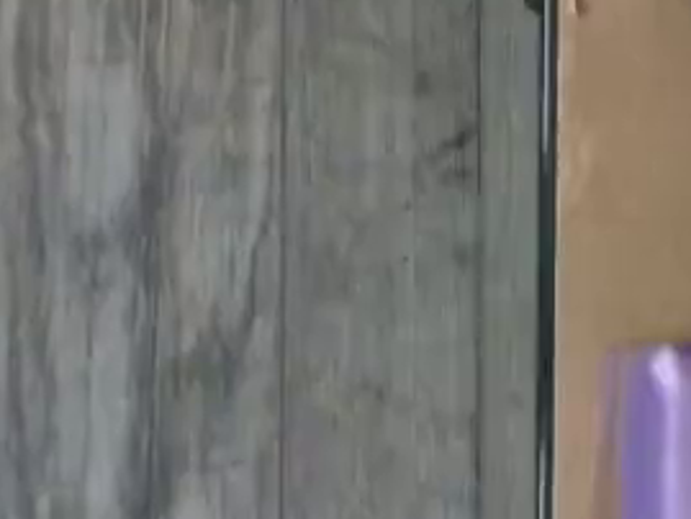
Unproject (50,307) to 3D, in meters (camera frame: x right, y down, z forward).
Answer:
(-0.070, 0.011, 0.378)

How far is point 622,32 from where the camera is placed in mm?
301

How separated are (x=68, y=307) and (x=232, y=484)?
0.058m

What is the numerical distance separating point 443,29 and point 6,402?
0.137 m

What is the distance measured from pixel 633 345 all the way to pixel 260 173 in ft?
0.380

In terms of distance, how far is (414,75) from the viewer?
0.375m

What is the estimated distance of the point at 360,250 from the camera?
373mm

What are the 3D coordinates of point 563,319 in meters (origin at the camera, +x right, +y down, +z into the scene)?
(0.043, 0.012, 0.301)

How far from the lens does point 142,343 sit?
0.376m

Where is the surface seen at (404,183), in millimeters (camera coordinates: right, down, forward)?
(14, -18, 373)

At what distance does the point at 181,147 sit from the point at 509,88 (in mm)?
80

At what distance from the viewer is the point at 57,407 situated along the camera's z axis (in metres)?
0.376

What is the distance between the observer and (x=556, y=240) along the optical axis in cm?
30.4

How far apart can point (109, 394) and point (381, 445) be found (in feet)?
0.216

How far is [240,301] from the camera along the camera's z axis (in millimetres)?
375

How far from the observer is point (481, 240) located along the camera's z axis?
37.1 cm

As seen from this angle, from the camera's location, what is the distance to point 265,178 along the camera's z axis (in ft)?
1.234
